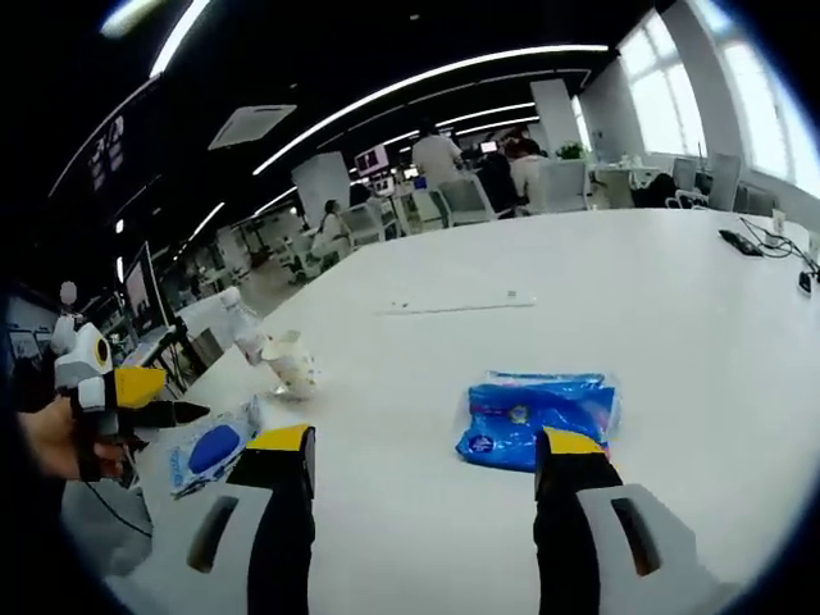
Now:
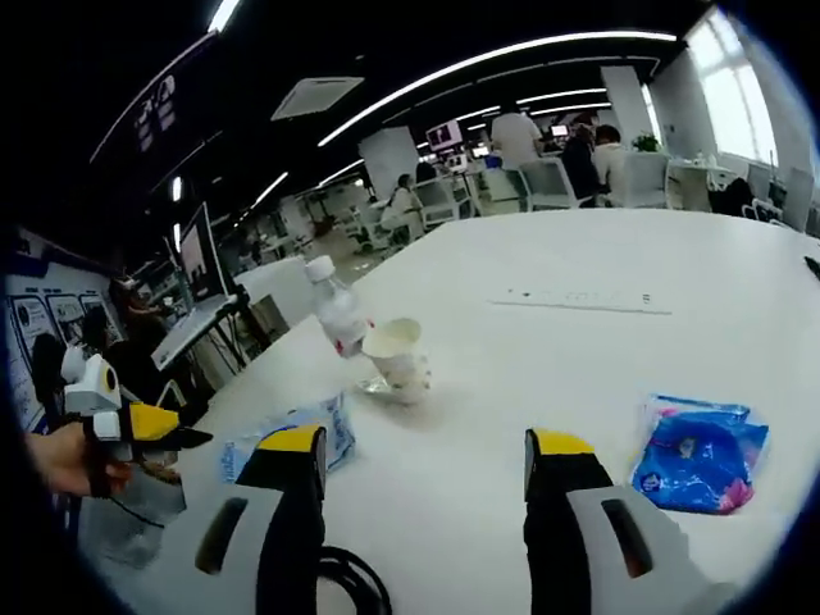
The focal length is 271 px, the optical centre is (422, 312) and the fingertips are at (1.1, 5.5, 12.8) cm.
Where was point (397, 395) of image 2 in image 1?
[293, 392]
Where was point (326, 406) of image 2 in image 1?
[244, 408]
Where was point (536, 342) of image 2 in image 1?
[404, 342]
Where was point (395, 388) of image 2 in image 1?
[288, 386]
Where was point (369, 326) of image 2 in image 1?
[268, 338]
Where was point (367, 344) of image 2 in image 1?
[264, 351]
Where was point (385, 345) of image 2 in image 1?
[275, 350]
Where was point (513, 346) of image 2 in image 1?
[385, 347]
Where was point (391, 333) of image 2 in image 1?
[282, 341]
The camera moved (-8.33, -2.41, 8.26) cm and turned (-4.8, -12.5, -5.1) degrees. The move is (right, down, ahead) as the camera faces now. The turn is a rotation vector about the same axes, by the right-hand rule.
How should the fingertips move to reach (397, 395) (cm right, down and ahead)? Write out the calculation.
In image 1: (293, 392)
Lens distortion: too large to triangulate
Estimated depth ≈ 28.9 cm
Right of the camera ≈ -2.8 cm
Down from the camera ≈ 9.2 cm
Offset = (right, down, depth) - fingertips = (-2.8, 9.2, 28.9) - (1.1, 5.5, 12.8) = (-3.9, 3.7, 16.1) cm
Would the fingertips close on that exact spot? no
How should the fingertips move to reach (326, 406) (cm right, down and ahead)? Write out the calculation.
In image 1: (244, 408)
Lens distortion: too large to triangulate
Estimated depth ≈ 31.3 cm
Right of the camera ≈ -12.3 cm
Down from the camera ≈ 12.0 cm
Offset = (right, down, depth) - fingertips = (-12.3, 12.0, 31.3) - (1.1, 5.5, 12.8) = (-13.4, 6.5, 18.5) cm
Would the fingertips close on that exact spot? no
